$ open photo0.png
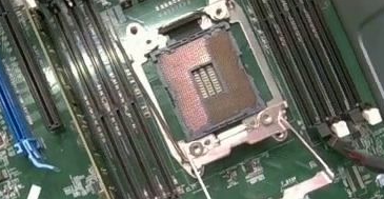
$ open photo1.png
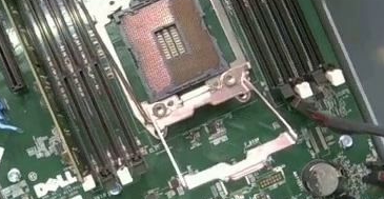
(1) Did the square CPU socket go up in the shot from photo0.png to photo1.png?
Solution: yes
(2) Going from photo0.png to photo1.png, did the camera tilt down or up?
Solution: down
